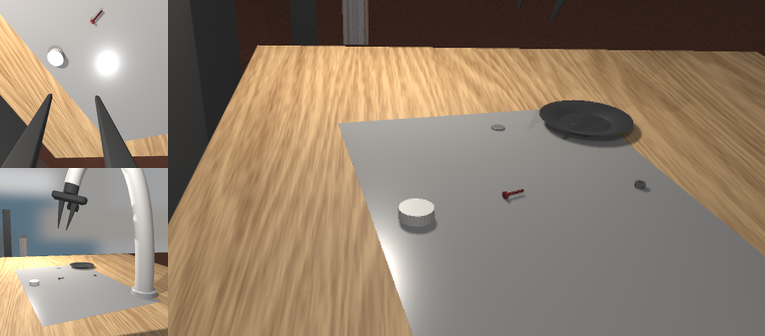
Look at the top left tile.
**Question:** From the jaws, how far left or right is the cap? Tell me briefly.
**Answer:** For the cap: 4.6 centimeters left.

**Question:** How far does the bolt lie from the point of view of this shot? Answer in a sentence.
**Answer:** I'd say 29.1 centimeters.

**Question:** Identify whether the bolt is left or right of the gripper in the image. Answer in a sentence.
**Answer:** It's right for the bolt.

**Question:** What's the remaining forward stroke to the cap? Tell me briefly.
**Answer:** 23.4 centimeters forward.

